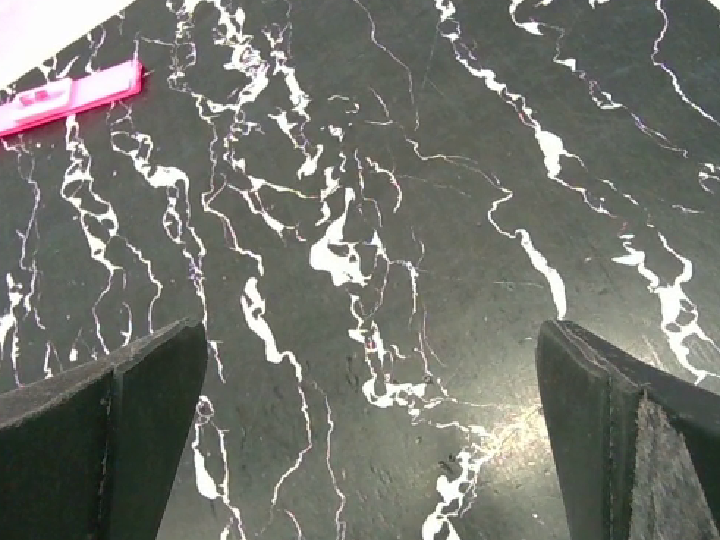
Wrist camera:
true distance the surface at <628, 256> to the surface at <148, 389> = 21.8cm.
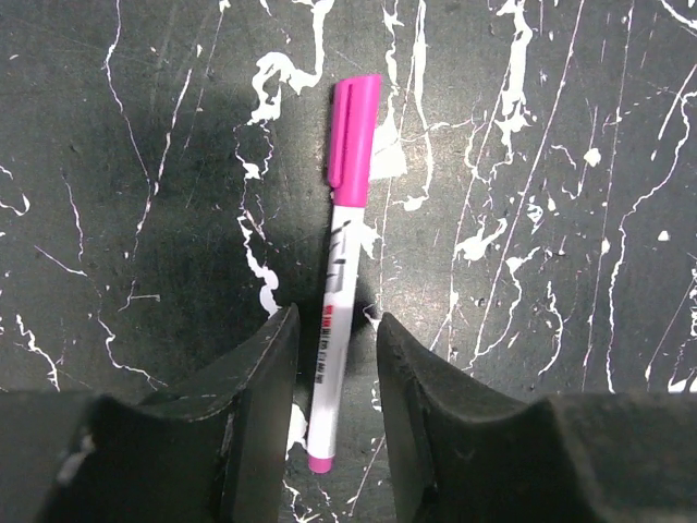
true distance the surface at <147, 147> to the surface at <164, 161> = 0.7cm.
